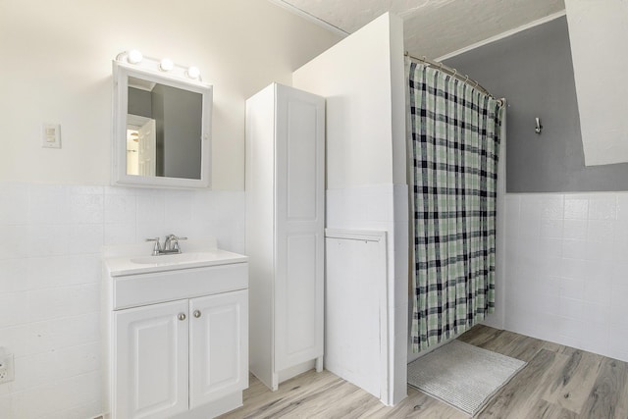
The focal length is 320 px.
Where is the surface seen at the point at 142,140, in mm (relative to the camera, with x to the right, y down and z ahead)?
(-919, -369, 1735)

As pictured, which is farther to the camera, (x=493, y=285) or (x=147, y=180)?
(x=493, y=285)

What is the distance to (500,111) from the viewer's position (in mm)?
2709

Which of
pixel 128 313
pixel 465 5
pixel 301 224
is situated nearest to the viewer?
pixel 128 313

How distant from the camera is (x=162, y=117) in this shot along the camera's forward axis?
1805mm

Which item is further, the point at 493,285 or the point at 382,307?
the point at 493,285

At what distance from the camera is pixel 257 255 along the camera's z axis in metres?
2.06

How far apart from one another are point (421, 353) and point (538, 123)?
203cm

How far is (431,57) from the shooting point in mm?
3234

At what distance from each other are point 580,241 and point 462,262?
99 centimetres

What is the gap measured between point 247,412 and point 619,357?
99.6 inches

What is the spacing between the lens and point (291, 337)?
1.98 metres

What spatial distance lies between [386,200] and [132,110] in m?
1.44

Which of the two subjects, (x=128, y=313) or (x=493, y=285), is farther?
(x=493, y=285)

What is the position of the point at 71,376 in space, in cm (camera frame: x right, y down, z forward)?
(-120, 82, 160)

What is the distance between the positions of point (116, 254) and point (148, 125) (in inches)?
28.0

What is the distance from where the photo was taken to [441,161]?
2041 mm

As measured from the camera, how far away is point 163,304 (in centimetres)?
146

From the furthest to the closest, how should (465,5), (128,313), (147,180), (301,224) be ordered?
(465,5), (301,224), (147,180), (128,313)

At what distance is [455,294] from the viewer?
7.22ft

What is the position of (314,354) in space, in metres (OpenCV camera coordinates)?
(0.00, 0.93, 2.08)

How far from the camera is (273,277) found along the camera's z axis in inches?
75.2

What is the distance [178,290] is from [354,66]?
1.59 metres
